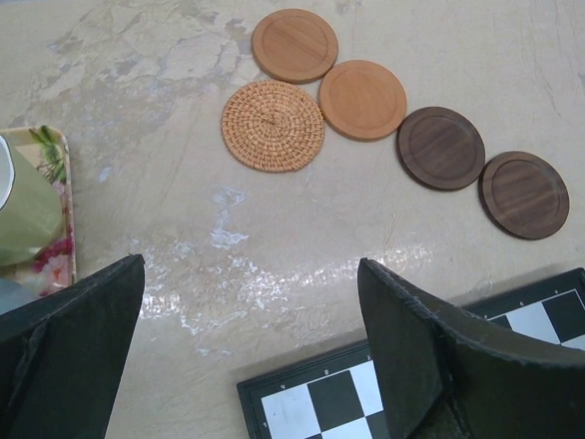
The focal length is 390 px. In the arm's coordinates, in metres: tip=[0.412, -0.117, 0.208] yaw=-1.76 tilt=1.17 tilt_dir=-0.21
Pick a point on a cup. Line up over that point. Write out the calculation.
Cup: at (2, 207)
Where the gripper would land: (247, 305)
Error right in the image ≈ -0.143 m
Error up in the image ≈ 0.045 m
Image right, in the arm's axes = (cos(yaw), sin(yaw)) = (cos(-1.76), sin(-1.76)) = (-0.188, -0.982)
Image up, in the arm's axes = (-sin(yaw), cos(yaw)) = (0.982, -0.188)
Move = error right × image right + error up × image up = -0.143 × (-0.188, -0.982) + 0.045 × (0.982, -0.188) = (0.071, 0.132) m
Goal = tip + move = (0.412, -0.117) + (0.071, 0.132) = (0.483, 0.015) m
Distance to move = √(0.071² + 0.132²) = 0.150 m
Lined up before the move (within 0.02 m)? 0.150 ≥ 0.02, so no
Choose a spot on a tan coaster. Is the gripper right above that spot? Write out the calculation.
Tan coaster: at (273, 129)
Where the gripper would land: (247, 305)
Error right in the image ≈ 0.021 m
Error up in the image ≈ 0.163 m
Image right, in the arm's axes = (cos(yaw), sin(yaw)) = (cos(-1.76), sin(-1.76)) = (-0.188, -0.982)
Image up, in the arm's axes = (-sin(yaw), cos(yaw)) = (0.982, -0.188)
Move = error right × image right + error up × image up = 0.021 × (-0.188, -0.982) + 0.163 × (0.982, -0.188) = (0.156, -0.051) m
Goal = tip + move = (0.412, -0.117) + (0.156, -0.051) = (0.568, -0.168) m
Distance to move = √(0.156² + (-0.051)²) = 0.164 m
Lined up (within 0.02 m)? 0.164 ≥ 0.02, so no
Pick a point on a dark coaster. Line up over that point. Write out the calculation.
Dark coaster: at (441, 149)
Where the gripper would land: (247, 305)
Error right in the image ≈ 0.187 m
Error up in the image ≈ 0.149 m
Image right, in the arm's axes = (cos(yaw), sin(yaw)) = (cos(-1.76), sin(-1.76)) = (-0.188, -0.982)
Image up, in the arm's axes = (-sin(yaw), cos(yaw)) = (0.982, -0.188)
Move = error right × image right + error up × image up = 0.187 × (-0.188, -0.982) + 0.149 × (0.982, -0.188) = (0.111, -0.212) m
Goal = tip + move = (0.412, -0.117) + (0.111, -0.212) = (0.523, -0.329) m
Distance to move = √(0.111² + (-0.212)²) = 0.239 m
Lined up before the move (within 0.02 m)? 0.239 ≥ 0.02, so no
